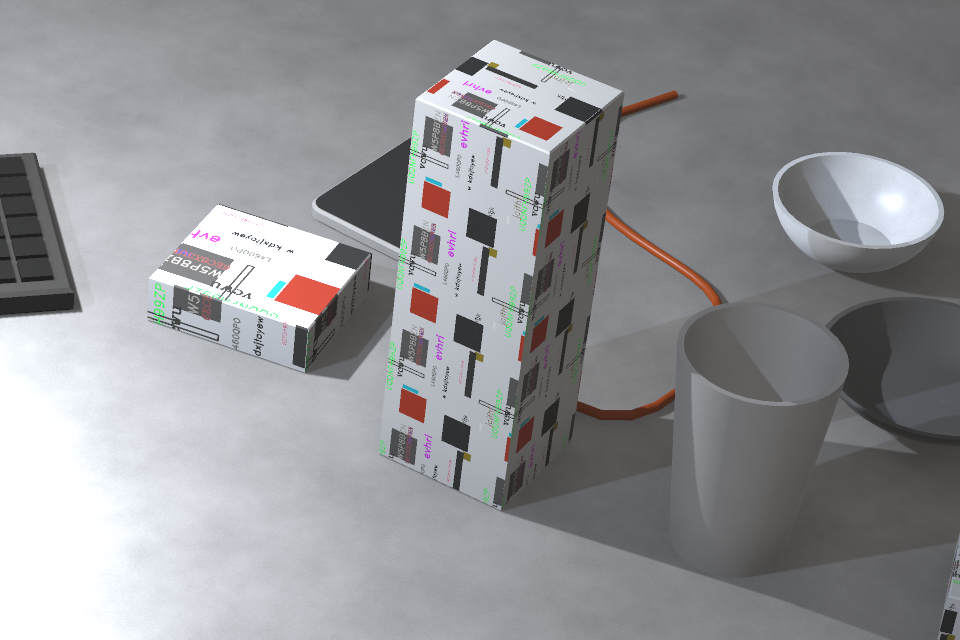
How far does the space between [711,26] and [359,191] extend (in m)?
0.309

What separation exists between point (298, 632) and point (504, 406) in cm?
14.6

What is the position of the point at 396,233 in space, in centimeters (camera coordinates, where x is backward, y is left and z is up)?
(-161.4, 4.5, 4.6)

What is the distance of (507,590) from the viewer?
1401 millimetres

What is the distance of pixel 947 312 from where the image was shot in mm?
1585

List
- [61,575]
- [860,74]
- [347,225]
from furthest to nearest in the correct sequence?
[860,74], [347,225], [61,575]

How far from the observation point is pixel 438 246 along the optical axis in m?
1.388

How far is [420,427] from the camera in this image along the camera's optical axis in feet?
4.754

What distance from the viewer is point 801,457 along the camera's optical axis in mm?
1381

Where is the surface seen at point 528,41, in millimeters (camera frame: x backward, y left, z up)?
(-1808, -29, 167)

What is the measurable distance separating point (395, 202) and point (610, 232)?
0.391ft

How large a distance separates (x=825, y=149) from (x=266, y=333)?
1.301 feet

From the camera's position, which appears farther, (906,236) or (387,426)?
(906,236)

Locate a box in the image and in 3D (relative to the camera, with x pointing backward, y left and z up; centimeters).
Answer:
(259, 287), at (-152.8, 11.2, 1.6)

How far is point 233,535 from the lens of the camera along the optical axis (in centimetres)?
141.3

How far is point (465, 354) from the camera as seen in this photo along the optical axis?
141.1 cm

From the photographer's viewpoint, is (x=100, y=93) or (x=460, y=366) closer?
(x=460, y=366)

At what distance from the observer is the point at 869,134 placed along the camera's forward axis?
1762mm
